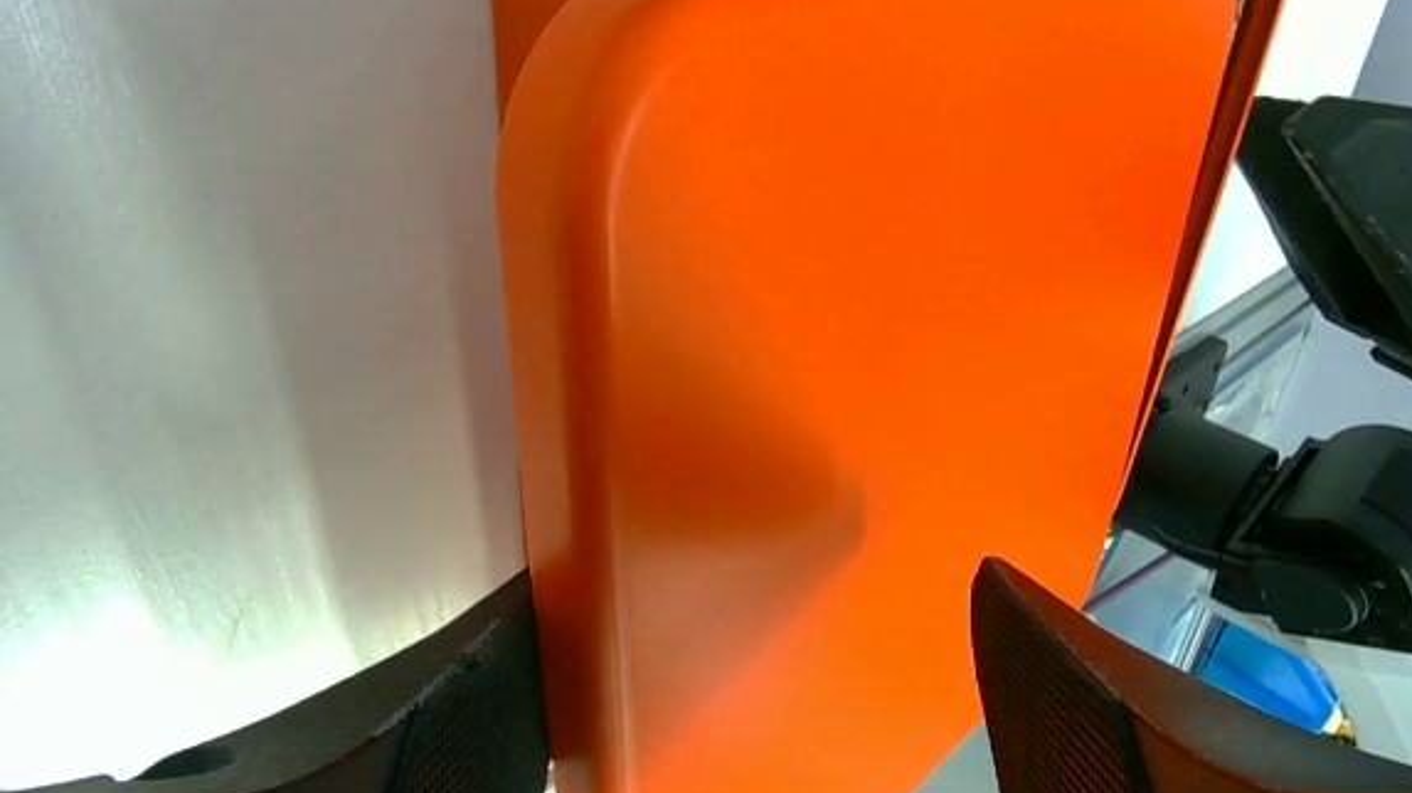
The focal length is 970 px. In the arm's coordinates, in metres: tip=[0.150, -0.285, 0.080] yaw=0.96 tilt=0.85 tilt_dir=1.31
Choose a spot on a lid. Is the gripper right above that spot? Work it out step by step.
Lid: at (846, 203)
Going straight down, the gripper lands at: (768, 574)
Error right in the image ≈ 0.009 m
Error up in the image ≈ 0.057 m
Image right, in the arm's axes = (cos(yaw), sin(yaw)) = (cos(0.96), sin(0.96)) = (0.574, 0.819)
Image up, in the arm's axes = (-sin(yaw), cos(yaw)) = (-0.819, 0.574)
Move = error right × image right + error up × image up = 0.009 × (0.574, 0.819) + 0.057 × (-0.819, 0.574) = (-0.042, 0.040) m
Target = tip + move = (0.150, -0.285) + (-0.042, 0.040) = (0.108, -0.245) m
Length of the move = √((-0.042)² + 0.040²) = 0.058 m
Lined up (within 0.02 m)? 0.058 ≥ 0.02, so no
